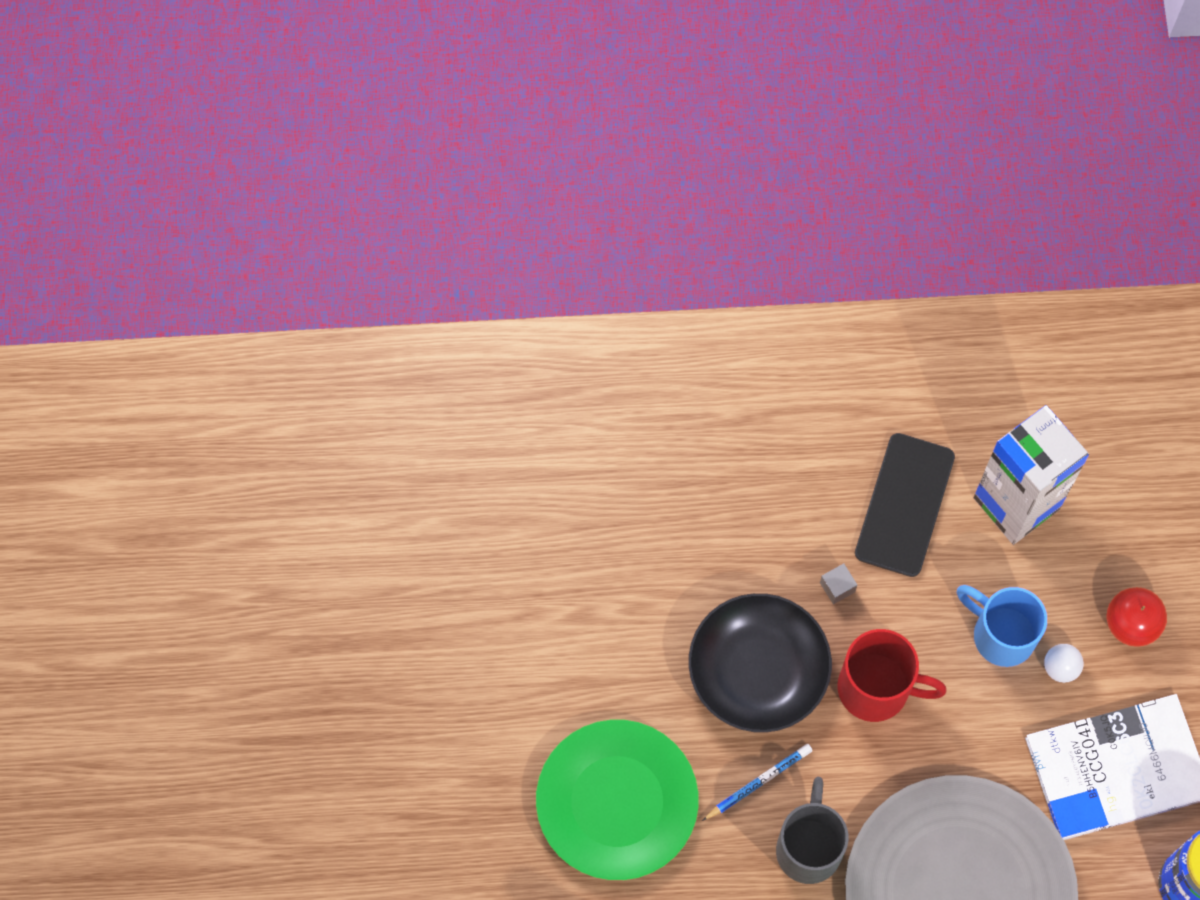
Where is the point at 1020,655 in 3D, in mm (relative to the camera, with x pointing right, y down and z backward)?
(465, 227, -2841)

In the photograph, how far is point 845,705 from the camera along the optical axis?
2.86 metres

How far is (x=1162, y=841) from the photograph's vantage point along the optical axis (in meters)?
2.82

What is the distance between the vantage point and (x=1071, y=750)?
9.309 feet

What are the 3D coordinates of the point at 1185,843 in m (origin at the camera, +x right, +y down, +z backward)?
(0.615, 0.414, -2.702)

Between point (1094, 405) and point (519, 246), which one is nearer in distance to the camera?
point (1094, 405)

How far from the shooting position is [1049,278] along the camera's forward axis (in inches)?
150.22

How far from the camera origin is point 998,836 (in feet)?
9.23

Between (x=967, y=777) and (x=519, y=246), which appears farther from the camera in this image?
(x=519, y=246)

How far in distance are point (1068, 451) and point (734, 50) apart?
4.483 ft

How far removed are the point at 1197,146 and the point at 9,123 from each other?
180.1 cm

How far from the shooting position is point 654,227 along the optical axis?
3845mm

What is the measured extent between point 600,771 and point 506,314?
1.12 m

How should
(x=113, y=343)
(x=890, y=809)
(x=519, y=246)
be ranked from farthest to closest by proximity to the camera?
(x=519, y=246)
(x=113, y=343)
(x=890, y=809)

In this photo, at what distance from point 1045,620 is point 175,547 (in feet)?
3.22

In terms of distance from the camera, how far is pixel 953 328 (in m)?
3.02

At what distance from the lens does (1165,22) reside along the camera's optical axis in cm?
395.6
